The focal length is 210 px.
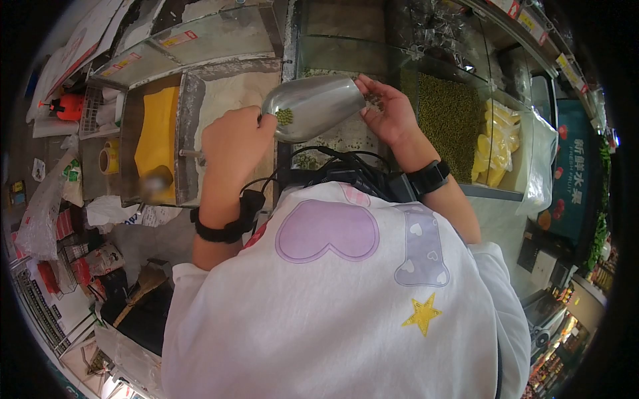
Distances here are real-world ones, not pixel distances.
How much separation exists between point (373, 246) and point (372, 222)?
0.021 metres

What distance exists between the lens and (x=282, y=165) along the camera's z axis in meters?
0.439

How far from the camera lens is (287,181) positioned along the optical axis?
0.451 metres

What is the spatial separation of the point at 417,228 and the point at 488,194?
33.50 inches

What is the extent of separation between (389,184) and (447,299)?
0.564 ft

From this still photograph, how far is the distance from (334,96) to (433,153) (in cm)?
16.7

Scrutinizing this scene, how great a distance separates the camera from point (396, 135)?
267 millimetres

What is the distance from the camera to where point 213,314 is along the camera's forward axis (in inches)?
5.29

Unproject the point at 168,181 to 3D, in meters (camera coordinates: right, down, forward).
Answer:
(-0.438, -0.059, 0.514)

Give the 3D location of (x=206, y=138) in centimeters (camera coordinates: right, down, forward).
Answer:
(-12.6, -7.5, 21.5)

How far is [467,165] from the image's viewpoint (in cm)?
49.9

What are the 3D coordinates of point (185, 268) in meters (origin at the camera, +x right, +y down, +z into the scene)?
(-0.189, 0.102, 0.253)

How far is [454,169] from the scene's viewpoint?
1.688 ft

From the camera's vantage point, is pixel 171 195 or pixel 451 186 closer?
pixel 451 186

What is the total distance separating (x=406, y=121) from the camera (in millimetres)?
257

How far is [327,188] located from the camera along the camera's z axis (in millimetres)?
220

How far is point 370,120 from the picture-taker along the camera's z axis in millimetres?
297

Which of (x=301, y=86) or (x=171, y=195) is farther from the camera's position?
(x=171, y=195)

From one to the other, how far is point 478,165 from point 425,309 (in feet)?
2.153

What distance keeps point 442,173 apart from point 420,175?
0.033 metres
